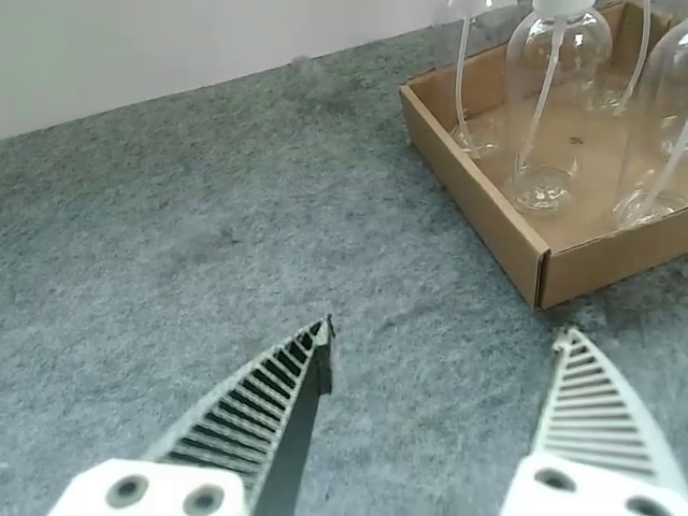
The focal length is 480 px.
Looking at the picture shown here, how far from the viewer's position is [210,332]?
254 mm

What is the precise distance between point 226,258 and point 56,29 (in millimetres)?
269

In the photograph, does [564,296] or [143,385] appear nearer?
[564,296]

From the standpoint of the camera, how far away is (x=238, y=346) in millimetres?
244

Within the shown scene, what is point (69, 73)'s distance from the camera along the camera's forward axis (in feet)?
1.380

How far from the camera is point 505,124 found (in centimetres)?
30.7

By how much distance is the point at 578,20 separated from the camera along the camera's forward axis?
190 mm

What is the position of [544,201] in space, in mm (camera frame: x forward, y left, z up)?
(259, -107, 30)

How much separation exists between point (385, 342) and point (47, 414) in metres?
0.174

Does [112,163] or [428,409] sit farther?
[112,163]

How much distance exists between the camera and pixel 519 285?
22.0cm

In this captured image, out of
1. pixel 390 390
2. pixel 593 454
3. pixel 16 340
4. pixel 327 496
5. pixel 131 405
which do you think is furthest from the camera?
pixel 16 340

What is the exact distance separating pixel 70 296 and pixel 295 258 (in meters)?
0.143

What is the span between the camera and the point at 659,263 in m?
0.221

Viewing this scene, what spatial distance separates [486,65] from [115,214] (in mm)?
265

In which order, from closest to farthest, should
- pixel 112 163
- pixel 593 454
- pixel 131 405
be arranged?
pixel 593 454, pixel 131 405, pixel 112 163

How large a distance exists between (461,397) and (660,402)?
0.239 feet

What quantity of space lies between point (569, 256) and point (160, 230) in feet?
0.798

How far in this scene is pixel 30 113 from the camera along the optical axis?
444mm

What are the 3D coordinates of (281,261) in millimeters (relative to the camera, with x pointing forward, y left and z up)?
(275, 35, -2)

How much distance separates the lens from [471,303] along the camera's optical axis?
0.229m

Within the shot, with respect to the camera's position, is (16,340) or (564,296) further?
(16,340)

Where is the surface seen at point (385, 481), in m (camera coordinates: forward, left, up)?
(0.188, -0.016, -0.086)
